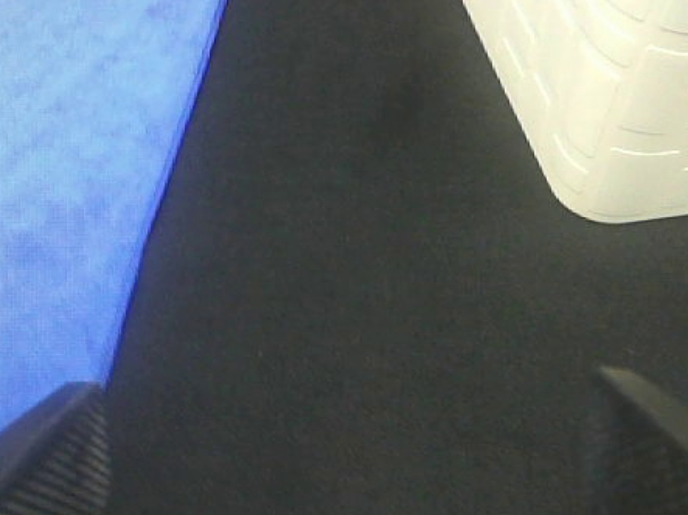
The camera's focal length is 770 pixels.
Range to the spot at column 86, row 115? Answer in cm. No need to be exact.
~49cm.
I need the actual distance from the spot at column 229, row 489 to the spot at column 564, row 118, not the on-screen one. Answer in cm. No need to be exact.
~25cm.
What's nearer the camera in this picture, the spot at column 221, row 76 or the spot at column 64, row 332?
The spot at column 64, row 332.
